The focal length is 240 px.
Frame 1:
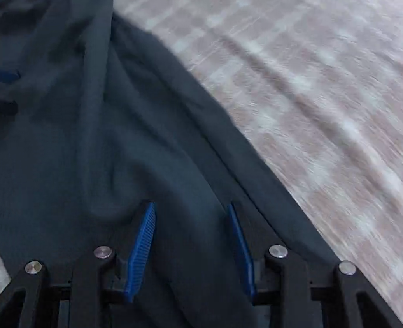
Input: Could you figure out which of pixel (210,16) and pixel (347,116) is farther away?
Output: pixel (210,16)
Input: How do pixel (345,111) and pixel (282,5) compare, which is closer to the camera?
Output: pixel (345,111)
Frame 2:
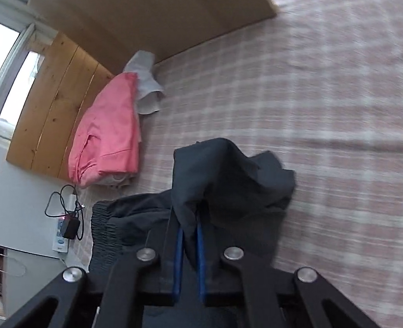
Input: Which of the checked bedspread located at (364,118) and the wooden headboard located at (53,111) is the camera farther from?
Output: the wooden headboard
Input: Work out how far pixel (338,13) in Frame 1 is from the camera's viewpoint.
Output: 6.6 inches
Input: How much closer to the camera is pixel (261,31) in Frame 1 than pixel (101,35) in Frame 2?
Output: 13.6 inches
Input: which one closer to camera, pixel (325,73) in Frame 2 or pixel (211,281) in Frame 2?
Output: pixel (211,281) in Frame 2
